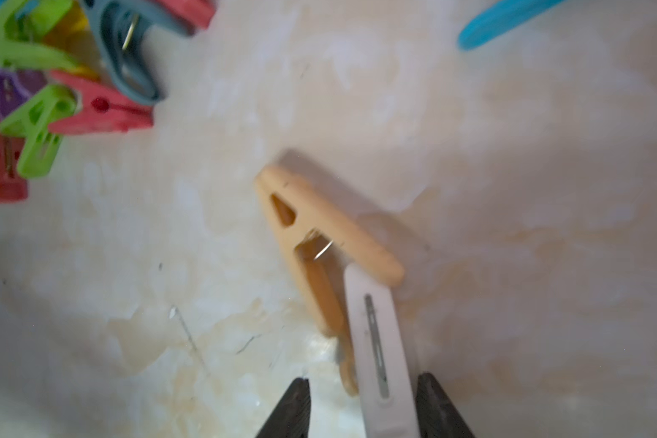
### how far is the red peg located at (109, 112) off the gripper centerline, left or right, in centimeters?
11.3 left

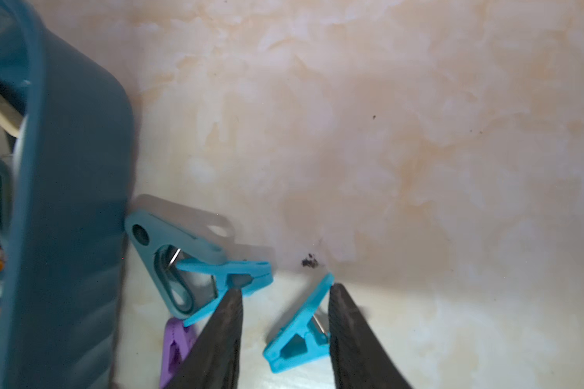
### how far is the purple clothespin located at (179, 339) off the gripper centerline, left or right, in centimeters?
5.5 left

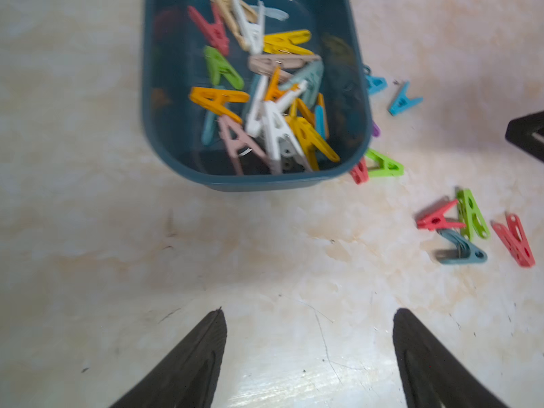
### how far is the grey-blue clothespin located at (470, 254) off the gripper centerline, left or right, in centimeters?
17.4 right

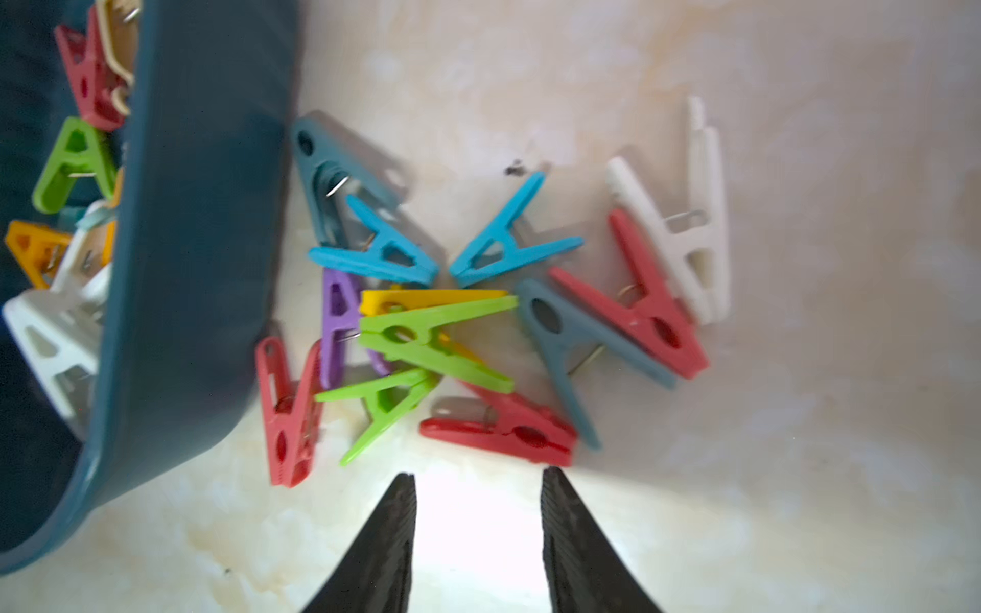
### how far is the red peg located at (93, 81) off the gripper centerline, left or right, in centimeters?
18.9 left

